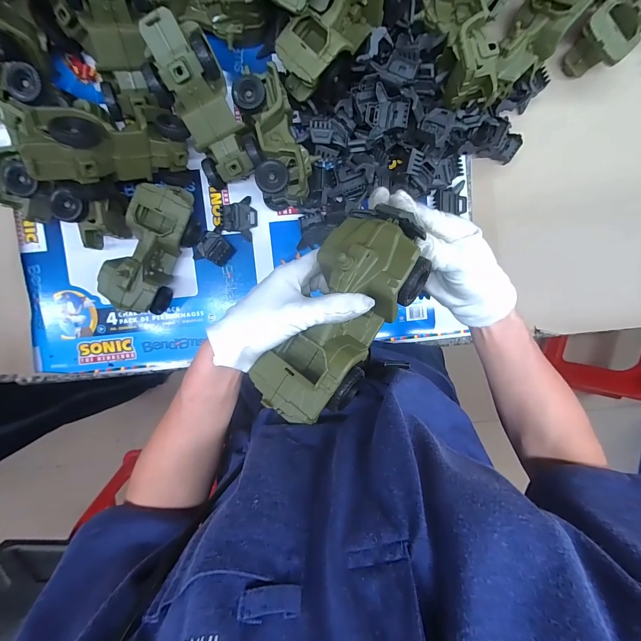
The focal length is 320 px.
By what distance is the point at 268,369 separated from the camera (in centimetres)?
26.8

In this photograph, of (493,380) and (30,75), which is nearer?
(493,380)

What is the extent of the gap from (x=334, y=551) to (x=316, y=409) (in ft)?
0.311

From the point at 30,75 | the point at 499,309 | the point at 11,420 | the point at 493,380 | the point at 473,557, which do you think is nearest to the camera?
the point at 473,557

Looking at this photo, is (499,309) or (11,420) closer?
(499,309)

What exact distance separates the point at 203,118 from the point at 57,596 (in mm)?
492

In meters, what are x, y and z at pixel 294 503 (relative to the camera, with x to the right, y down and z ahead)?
(-0.016, 0.112, 0.194)

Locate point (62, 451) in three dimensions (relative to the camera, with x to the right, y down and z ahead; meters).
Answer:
(-1.261, 0.641, 1.547)

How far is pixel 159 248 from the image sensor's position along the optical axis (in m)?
0.464

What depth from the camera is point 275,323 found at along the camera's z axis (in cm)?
24.6

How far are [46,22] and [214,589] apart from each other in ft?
2.143

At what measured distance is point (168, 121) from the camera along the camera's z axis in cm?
41.1

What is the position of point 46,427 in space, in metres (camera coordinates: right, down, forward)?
(-0.599, 0.234, 0.690)

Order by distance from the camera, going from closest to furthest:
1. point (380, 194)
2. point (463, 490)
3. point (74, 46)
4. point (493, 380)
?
1. point (463, 490)
2. point (380, 194)
3. point (493, 380)
4. point (74, 46)

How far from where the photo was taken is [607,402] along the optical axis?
1.240 meters

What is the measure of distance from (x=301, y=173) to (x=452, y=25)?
10.66 inches

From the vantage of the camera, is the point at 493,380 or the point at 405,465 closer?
the point at 405,465

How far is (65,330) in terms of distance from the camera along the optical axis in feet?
1.642

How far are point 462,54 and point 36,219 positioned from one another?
614 millimetres

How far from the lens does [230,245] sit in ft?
1.645

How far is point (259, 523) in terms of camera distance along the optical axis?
0.181 meters

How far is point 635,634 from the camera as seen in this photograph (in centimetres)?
14.9

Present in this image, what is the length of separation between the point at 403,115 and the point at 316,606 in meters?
0.504
